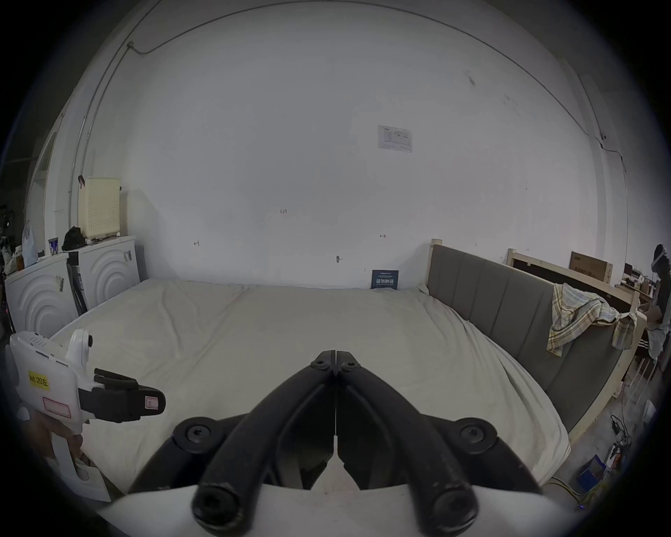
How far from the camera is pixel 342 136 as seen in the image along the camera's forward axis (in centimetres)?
104.1

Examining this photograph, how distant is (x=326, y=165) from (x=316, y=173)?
7.8cm

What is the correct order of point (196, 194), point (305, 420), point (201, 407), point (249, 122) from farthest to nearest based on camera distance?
point (196, 194) → point (249, 122) → point (201, 407) → point (305, 420)

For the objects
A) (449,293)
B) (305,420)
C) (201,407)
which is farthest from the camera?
(449,293)

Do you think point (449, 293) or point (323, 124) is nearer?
point (449, 293)

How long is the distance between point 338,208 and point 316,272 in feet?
1.376

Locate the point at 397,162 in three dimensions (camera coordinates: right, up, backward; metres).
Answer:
(0.388, 0.667, -1.090)

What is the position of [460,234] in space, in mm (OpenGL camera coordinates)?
(885, 240, -1212)

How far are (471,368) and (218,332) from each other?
0.873m

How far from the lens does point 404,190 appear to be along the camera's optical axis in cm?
113.5

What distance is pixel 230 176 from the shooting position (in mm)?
1067

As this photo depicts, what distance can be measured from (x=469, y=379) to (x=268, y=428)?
0.620 m

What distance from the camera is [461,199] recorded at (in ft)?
3.780

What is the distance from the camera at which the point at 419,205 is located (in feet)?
3.803

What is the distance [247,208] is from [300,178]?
1.247 feet

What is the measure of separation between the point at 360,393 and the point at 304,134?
1308 millimetres

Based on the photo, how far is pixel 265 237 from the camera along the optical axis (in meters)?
1.173

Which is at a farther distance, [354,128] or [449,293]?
[354,128]

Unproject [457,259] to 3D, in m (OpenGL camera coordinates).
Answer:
(0.599, 0.047, -0.853)

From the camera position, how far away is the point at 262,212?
1.134 meters

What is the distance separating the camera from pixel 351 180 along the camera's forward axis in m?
1.112

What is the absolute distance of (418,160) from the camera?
1.089m

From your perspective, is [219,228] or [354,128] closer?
[354,128]
